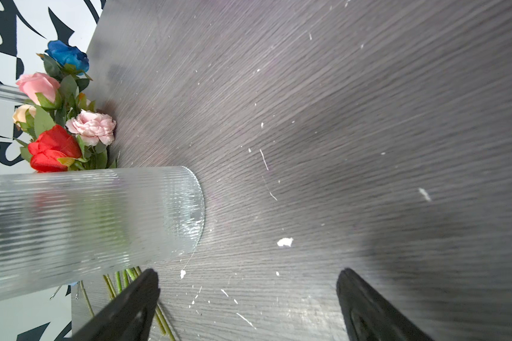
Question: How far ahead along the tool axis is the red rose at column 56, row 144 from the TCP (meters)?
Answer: 0.220

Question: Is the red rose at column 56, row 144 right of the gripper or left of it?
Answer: left

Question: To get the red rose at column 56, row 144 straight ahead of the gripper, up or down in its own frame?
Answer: down

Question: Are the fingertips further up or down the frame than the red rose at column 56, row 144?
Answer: down

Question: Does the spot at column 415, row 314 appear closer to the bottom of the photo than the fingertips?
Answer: yes

